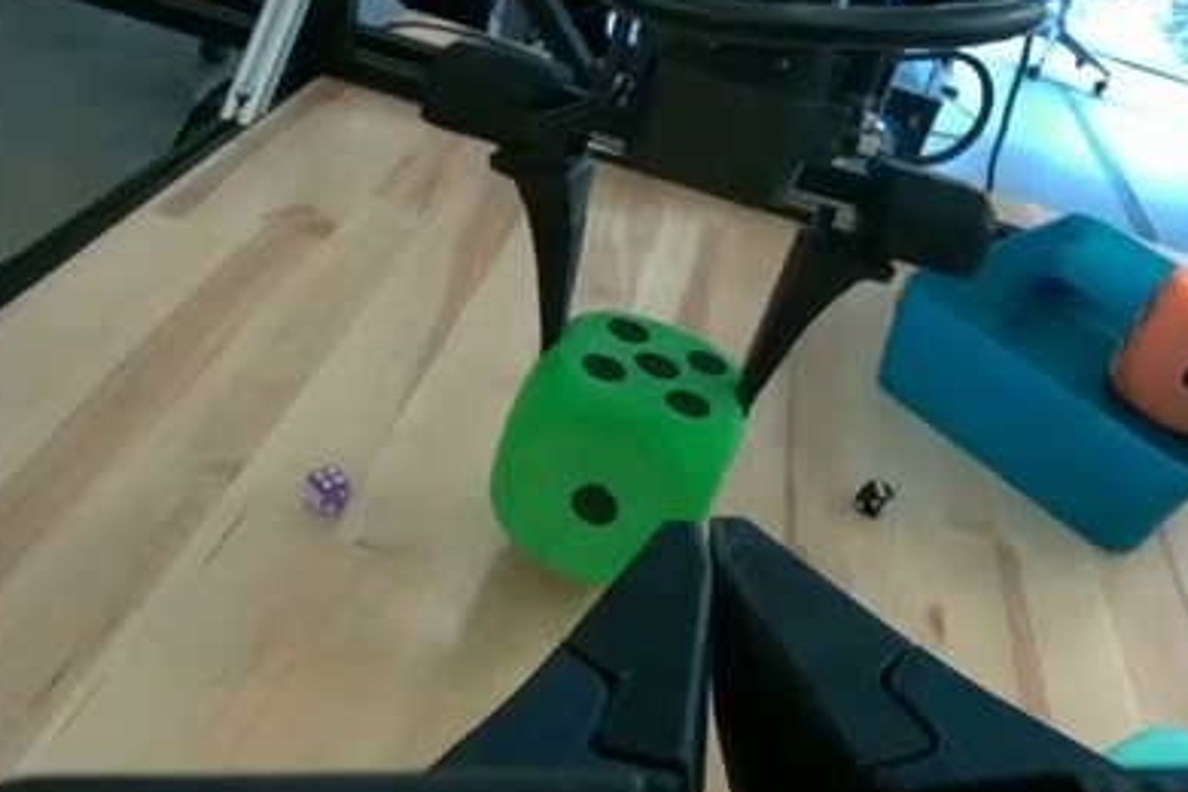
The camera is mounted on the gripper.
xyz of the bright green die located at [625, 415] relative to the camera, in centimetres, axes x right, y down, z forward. (-0.1, 0.4, 33.7)
